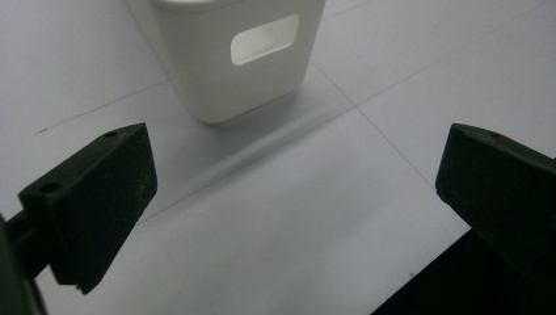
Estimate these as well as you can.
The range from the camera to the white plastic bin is 0.143m.
